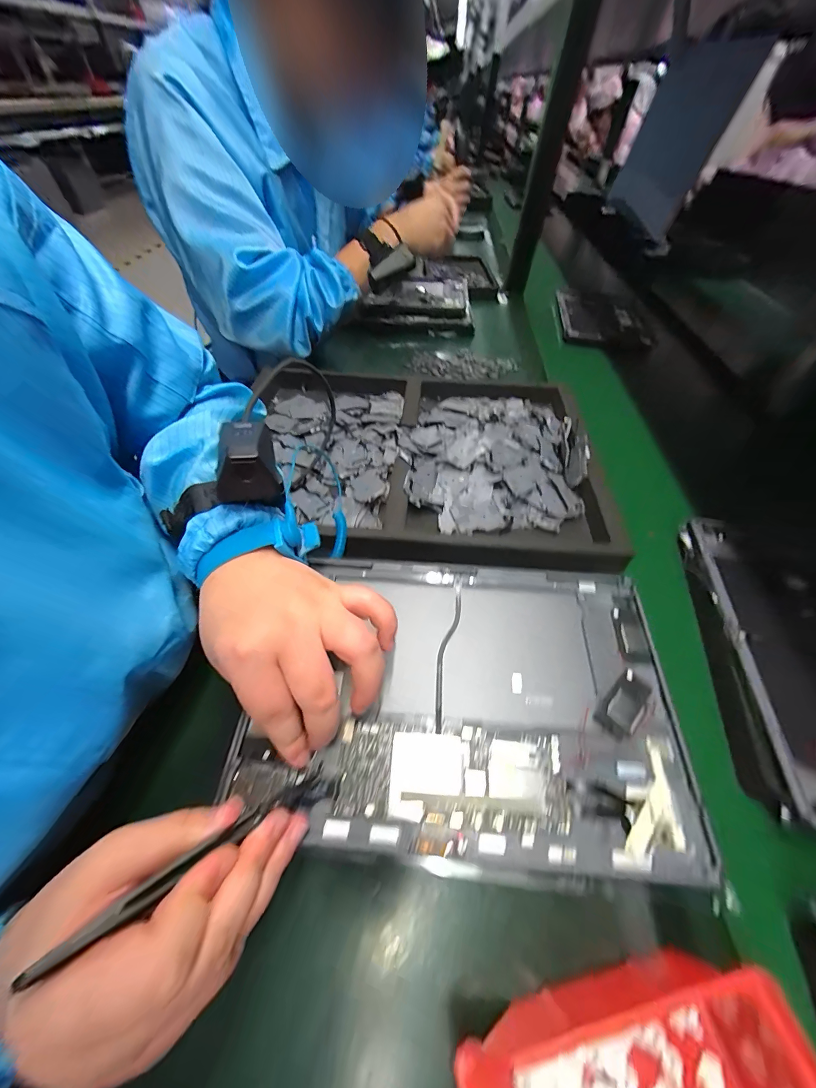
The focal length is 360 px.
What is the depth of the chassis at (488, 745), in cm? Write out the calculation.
Edges: (305, 843), (715, 843)
True span ~ 25.6 cm
Apparent span = 715 - 305 = 410 px
Depth = focal length * true span / apparent span = 360 * 25.6 / 410 = 22.5 cm
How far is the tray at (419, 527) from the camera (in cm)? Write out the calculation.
Edges: (262, 396), (630, 560)
True span ~ 46.6 cm
Apparent span = sqrt((630 - 262)**2 + (560 - 396)**2) = 403 px
Depth = focal length * true span / apparent span = 360 * 46.6 / 403 = 41.6 cm
